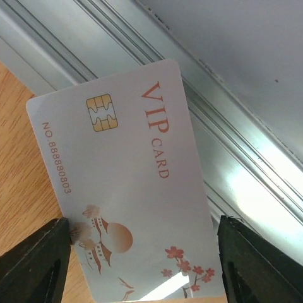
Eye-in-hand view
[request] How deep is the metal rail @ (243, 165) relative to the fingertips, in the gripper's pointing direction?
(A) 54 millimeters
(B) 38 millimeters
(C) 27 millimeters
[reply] (B)
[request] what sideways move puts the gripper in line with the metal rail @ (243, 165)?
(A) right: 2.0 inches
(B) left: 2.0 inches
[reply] (A)
